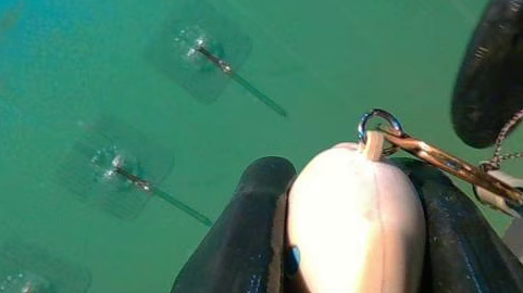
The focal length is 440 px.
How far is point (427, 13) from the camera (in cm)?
35.8
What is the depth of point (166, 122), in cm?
29.0
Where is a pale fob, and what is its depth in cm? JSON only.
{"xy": [356, 221], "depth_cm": 6.6}
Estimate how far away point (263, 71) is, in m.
0.311
